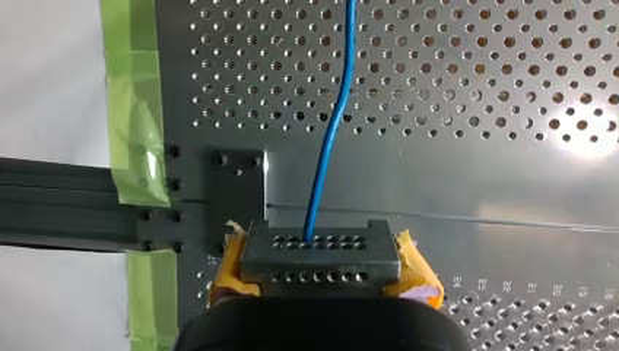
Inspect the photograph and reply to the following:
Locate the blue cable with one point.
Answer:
[332,132]

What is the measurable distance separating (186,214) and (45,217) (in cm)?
15.0

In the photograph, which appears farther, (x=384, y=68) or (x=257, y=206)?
(x=257, y=206)

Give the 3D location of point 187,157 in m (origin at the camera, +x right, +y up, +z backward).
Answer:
(-0.110, 0.027, -0.391)

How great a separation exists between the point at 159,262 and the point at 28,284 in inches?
5.82

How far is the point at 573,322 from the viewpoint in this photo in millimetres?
367

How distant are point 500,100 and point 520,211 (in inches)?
3.57

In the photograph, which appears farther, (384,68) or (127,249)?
(127,249)

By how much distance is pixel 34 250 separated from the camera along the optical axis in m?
0.437

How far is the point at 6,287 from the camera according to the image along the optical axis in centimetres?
45.1

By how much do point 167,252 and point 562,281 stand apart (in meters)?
0.345

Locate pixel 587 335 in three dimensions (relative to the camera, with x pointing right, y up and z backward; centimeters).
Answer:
(23.1, -12.3, -36.8)

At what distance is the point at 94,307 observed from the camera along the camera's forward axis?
0.439m

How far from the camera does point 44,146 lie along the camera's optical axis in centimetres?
40.7

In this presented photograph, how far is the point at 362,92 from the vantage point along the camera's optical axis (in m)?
0.357

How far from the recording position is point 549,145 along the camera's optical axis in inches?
13.50

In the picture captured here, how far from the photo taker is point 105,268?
1.402 feet

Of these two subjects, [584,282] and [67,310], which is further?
[67,310]
